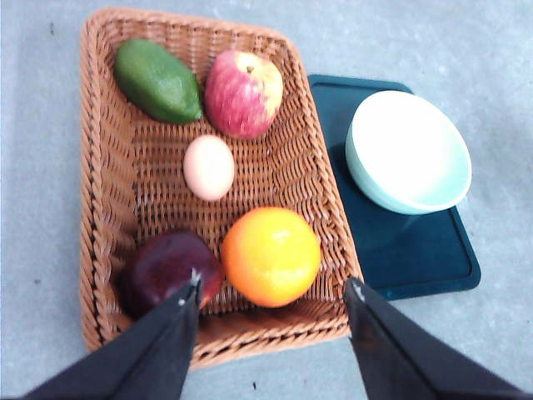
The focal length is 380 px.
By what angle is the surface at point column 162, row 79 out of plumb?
61°.

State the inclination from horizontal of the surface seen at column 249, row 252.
33°.

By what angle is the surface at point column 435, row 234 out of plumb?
88°.

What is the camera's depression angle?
60°.

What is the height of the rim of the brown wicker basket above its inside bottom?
2.2 inches.

